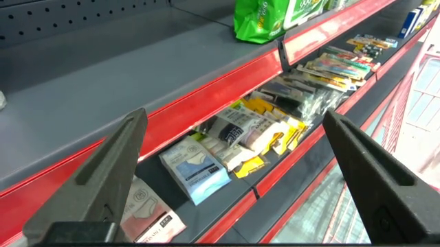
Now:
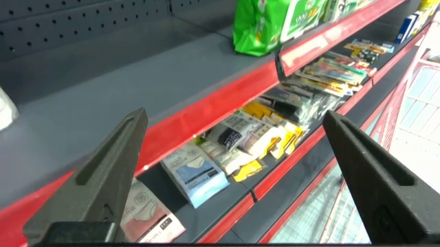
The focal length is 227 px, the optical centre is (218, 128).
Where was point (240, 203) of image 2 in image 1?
[242, 200]
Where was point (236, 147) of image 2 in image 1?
[238, 142]
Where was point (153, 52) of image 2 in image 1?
[151, 41]
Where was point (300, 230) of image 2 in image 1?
[304, 227]
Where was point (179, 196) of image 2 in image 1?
[180, 193]
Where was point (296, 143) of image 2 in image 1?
[299, 138]
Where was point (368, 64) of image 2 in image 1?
[371, 59]
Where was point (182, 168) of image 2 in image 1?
[182, 164]
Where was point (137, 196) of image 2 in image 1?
[136, 193]
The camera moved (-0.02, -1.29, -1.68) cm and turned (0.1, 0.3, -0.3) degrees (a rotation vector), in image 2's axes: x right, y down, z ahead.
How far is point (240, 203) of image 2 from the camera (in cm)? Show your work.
Same point in image 1: (242, 200)
Lens distortion: small
Without the rotation = (242, 200) rotated by (-0.1, -0.3, 0.3) degrees = (240, 201)
Parallax in y = 201 - 203 = -2 px, too small to triangulate
Estimated depth ~ 64.8 cm
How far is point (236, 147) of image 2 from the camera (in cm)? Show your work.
Same point in image 1: (238, 142)
Lens distortion: small
Without the rotation = (238, 142) rotated by (-0.1, -0.3, 0.3) degrees = (237, 142)
Parallax in y = 142 - 147 = -5 px, too small to triangulate
Estimated depth ~ 73.7 cm
